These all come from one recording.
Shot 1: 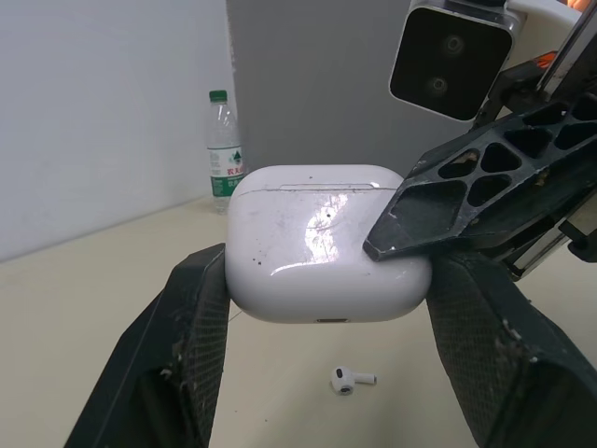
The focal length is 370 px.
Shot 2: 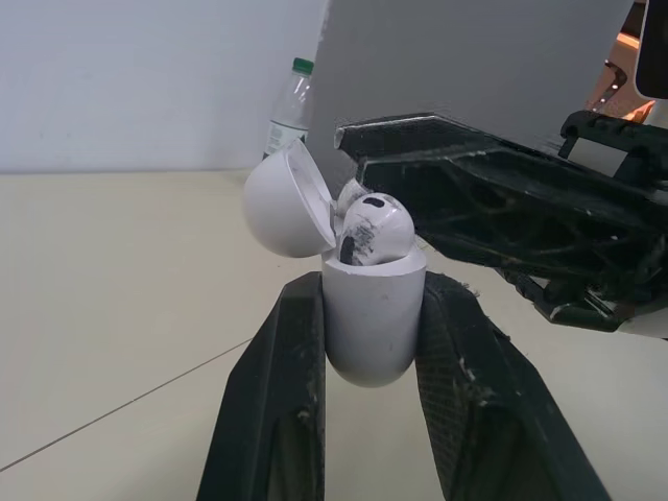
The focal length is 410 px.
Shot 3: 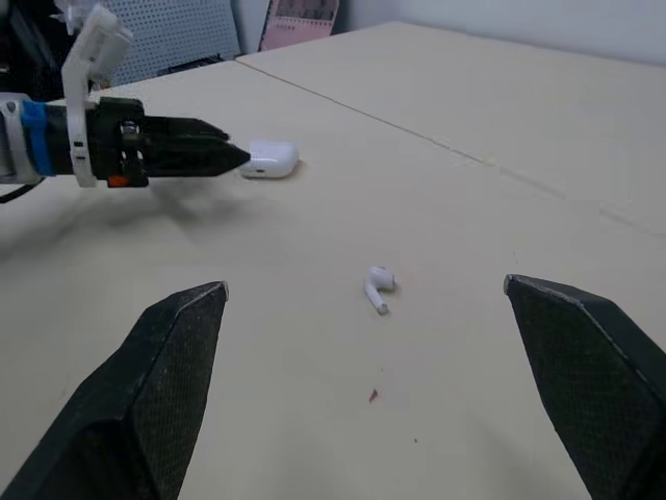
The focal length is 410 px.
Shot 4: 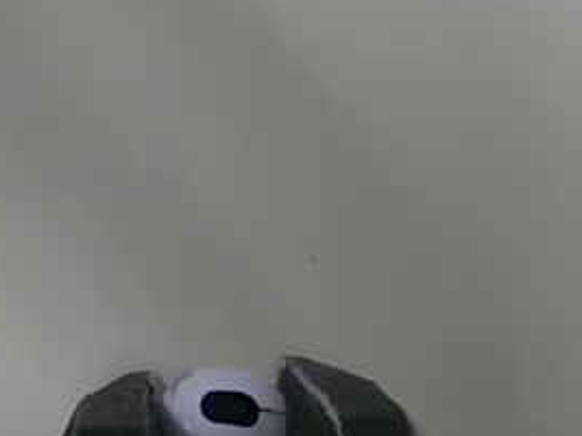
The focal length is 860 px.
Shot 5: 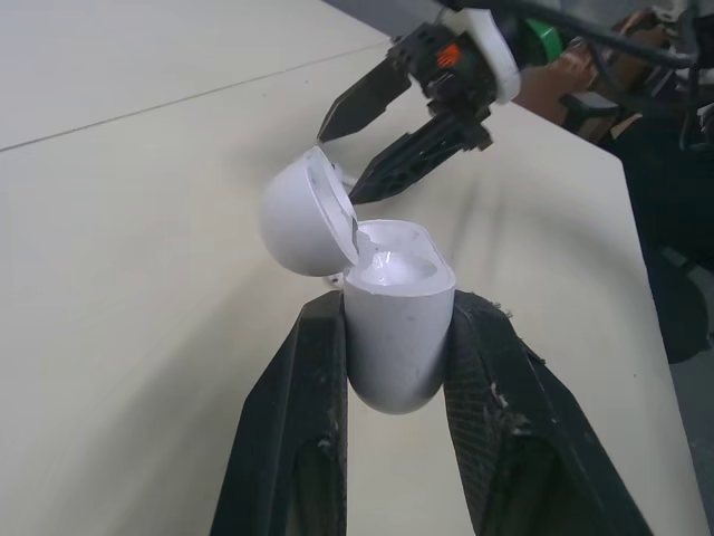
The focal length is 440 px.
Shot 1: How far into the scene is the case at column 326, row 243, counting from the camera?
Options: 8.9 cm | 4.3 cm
8.9 cm

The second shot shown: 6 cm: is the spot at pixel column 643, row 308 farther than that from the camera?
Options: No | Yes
Yes

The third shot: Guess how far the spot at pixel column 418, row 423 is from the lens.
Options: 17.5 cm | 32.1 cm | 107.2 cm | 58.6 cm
17.5 cm

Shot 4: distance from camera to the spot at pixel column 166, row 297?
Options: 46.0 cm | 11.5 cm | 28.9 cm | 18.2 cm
11.5 cm

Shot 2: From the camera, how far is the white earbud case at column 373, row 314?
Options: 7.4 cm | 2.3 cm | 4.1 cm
7.4 cm

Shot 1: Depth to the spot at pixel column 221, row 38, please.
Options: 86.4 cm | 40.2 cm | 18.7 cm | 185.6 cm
86.4 cm

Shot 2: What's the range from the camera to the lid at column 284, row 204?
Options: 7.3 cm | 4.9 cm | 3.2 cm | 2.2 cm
7.3 cm

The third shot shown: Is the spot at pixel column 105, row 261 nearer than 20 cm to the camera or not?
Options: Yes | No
No

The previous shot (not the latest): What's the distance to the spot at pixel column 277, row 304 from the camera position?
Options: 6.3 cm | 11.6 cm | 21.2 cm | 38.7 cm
11.6 cm

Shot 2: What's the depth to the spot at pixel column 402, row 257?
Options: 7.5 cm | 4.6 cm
7.5 cm

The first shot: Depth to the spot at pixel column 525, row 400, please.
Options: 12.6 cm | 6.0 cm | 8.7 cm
6.0 cm

